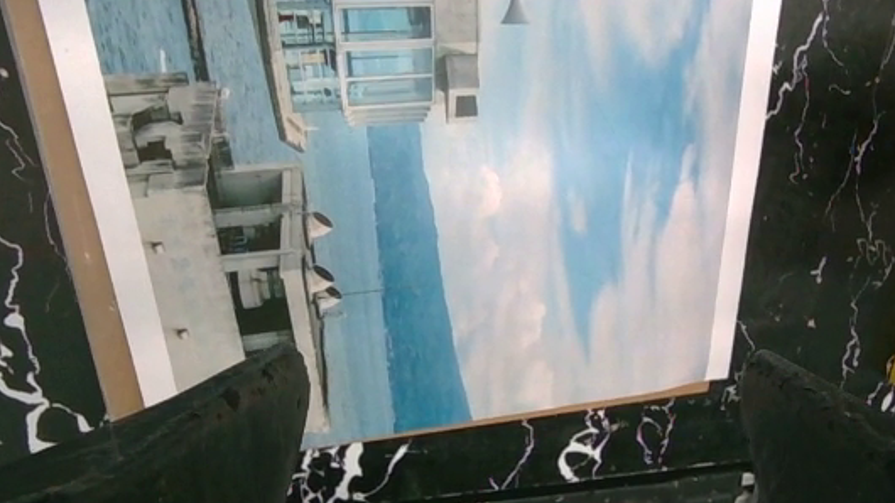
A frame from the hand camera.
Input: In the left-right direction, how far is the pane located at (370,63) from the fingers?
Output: 6.3 cm left
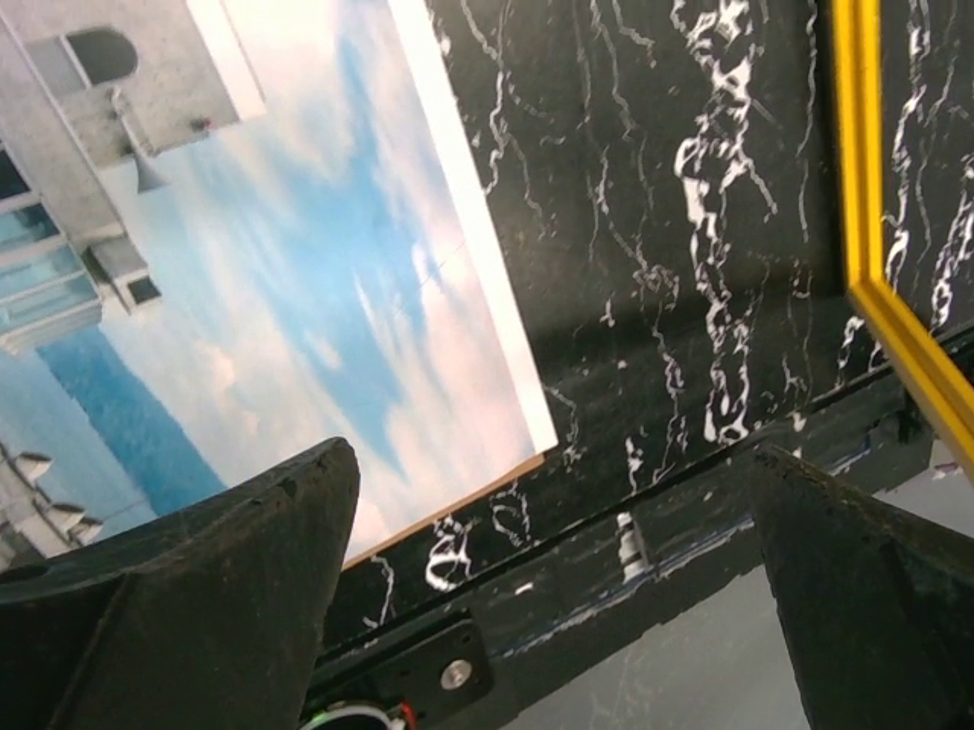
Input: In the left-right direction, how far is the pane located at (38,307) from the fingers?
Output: 19.1 cm left
